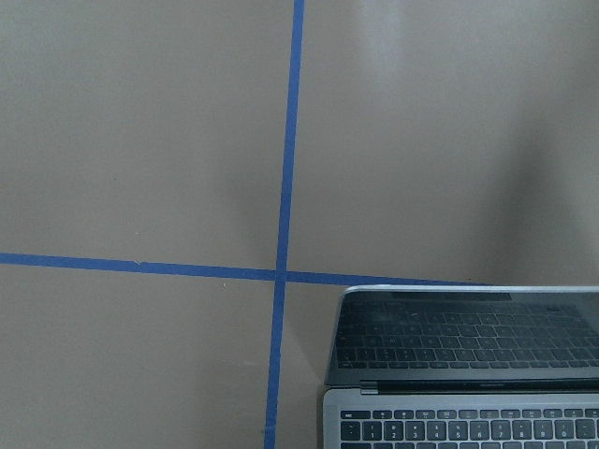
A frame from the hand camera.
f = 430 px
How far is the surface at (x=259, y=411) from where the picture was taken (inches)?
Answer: 15.6 inches
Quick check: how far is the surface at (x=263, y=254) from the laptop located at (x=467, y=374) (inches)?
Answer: 8.3 inches
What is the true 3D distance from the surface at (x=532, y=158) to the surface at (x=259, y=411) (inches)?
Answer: 13.8 inches
